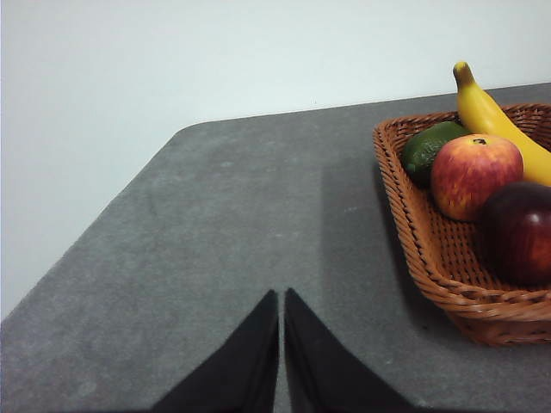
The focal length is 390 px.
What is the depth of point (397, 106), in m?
0.677
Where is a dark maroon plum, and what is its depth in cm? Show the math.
Position in the image: (518, 233)
Edge pixels: (516, 182), (516, 283)
Apparent size = 283 - 182 = 101 px
Physical size ≈ 6.9 cm
Distance from the camera = focal length · physical size / apparent size = 390 · 6.9 / 101 = 26.6 cm
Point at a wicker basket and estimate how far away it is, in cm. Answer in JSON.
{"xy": [422, 249], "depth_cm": 23.9}
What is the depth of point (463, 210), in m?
0.326
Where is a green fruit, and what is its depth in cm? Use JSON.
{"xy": [432, 149], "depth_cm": 37.0}
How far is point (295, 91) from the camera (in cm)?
71.2
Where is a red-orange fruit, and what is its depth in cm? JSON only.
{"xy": [473, 175], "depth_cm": 30.7}
